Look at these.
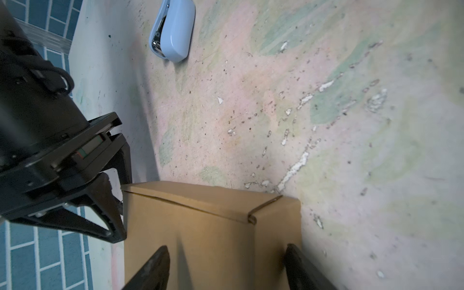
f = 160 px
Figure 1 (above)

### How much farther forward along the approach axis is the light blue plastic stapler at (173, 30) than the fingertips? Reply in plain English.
In the pointing direction, the distance still to close between the jaws and the light blue plastic stapler at (173, 30) is 0.130 m.

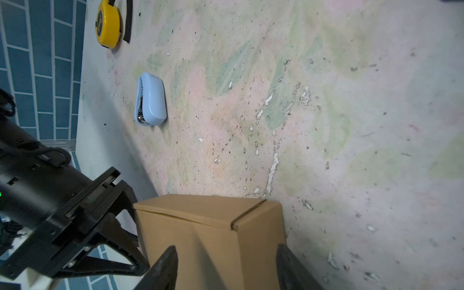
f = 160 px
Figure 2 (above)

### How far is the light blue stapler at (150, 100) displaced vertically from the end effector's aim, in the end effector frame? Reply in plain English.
For the arm to point straight at the light blue stapler at (150, 100), its up/down shift in the gripper's own frame is 0.057 m up.

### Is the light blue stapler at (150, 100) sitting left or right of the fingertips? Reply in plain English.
In the photo, the light blue stapler at (150, 100) is found to the left of the gripper.

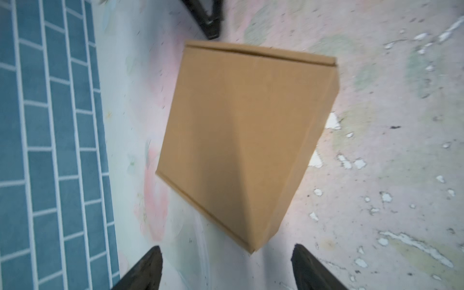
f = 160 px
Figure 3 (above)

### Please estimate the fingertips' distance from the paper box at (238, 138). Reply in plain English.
The distance from the fingertips to the paper box at (238, 138) is 0.085 m.

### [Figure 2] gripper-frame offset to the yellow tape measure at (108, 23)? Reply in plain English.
The TCP reaches the yellow tape measure at (108, 23) after a tool-frame translation of 0.182 m left, 0.151 m up and 0.260 m forward.

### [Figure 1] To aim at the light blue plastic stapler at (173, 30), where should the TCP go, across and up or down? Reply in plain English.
The planar move that aligns the end effector with the light blue plastic stapler at (173, 30) is 0.048 m left and 0.120 m up.

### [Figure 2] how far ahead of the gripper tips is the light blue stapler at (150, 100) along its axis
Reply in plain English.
Moving straight along its axis, the tool tip reaches the level of the light blue stapler at (150, 100) after 0.147 m.

